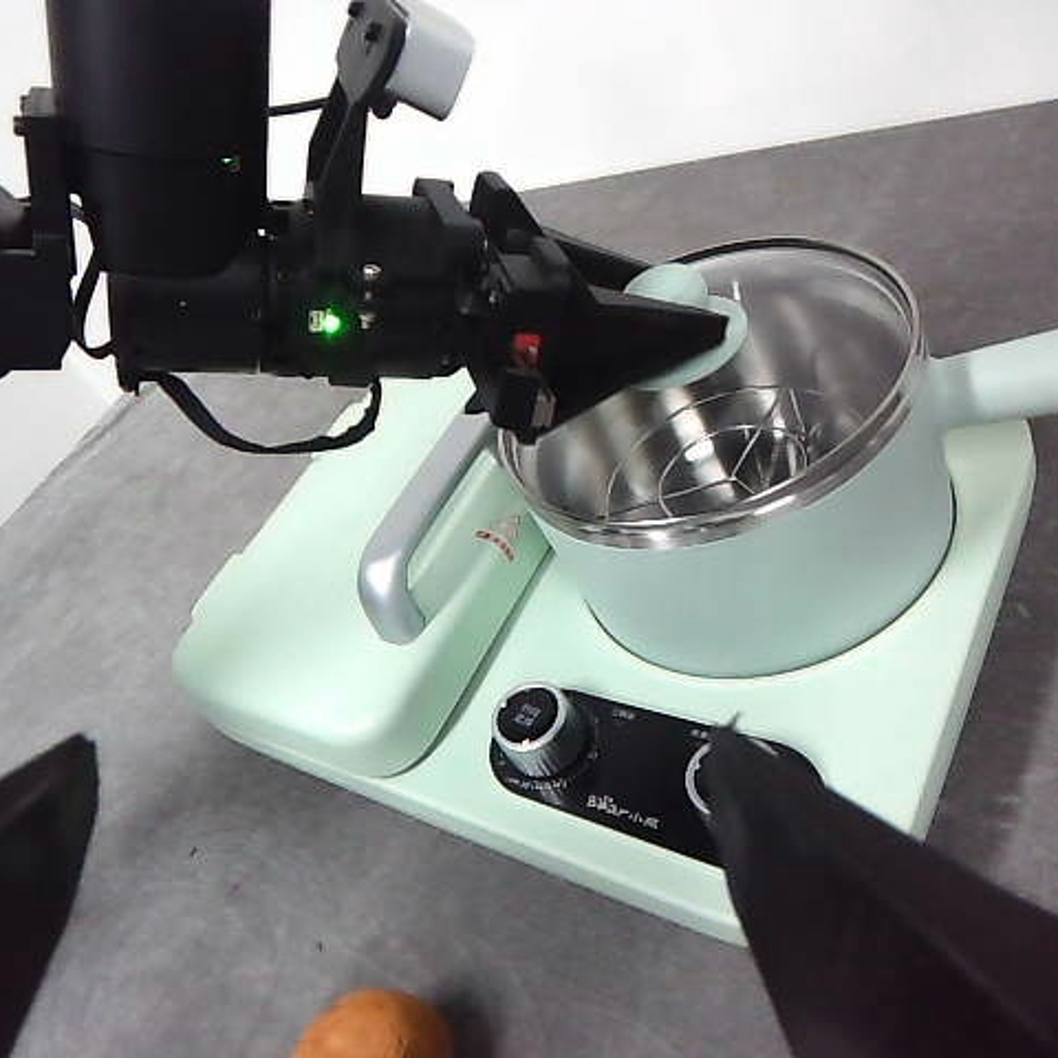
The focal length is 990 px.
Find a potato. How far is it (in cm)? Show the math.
Location: (373, 1028)
Edges: (311, 1022), (448, 1022)
Apparent size = 448 - 311 = 137 px
True size ~ 5.2 cm
Depth = focal length * true size / apparent size = 990 * 5.2 / 137 = 37.6 cm
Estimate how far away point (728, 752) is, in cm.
11.5
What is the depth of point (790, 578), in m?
0.341
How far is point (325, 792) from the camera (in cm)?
51.9
